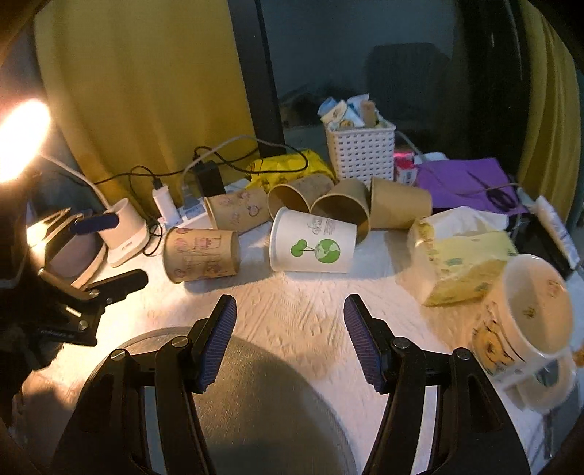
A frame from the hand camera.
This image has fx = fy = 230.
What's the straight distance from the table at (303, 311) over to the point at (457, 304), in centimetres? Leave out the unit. 16.4
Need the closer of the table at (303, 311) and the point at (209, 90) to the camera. table at (303, 311)
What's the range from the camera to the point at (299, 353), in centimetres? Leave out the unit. 18.3
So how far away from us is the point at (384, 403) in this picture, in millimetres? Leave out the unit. 133
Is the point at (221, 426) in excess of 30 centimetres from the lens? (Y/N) N
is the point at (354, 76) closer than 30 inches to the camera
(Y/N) Y
